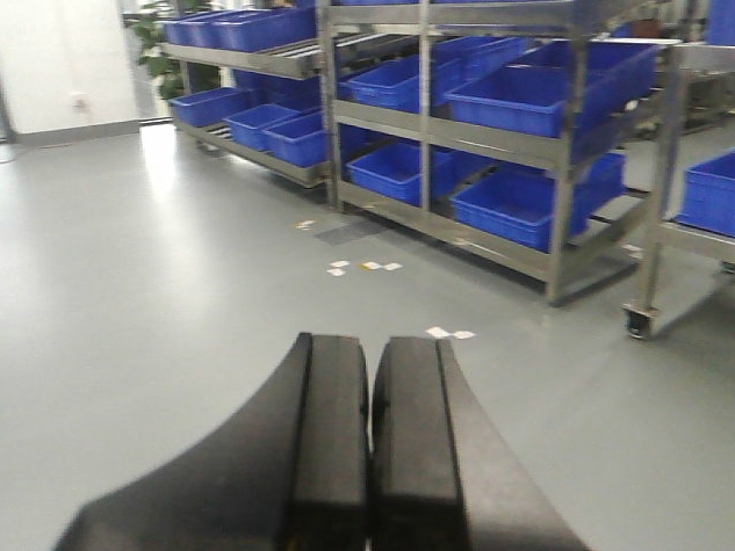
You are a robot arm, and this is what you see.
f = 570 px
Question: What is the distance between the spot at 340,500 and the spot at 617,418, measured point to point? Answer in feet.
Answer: I'd say 5.1 ft.

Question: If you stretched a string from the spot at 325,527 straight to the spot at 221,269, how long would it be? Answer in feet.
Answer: I get 7.4 ft.

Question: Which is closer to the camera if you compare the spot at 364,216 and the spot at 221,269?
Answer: The spot at 221,269 is closest.

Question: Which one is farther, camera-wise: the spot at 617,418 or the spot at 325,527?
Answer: That would be the spot at 617,418.

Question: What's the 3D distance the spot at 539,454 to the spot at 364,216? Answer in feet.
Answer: I get 5.2 ft.

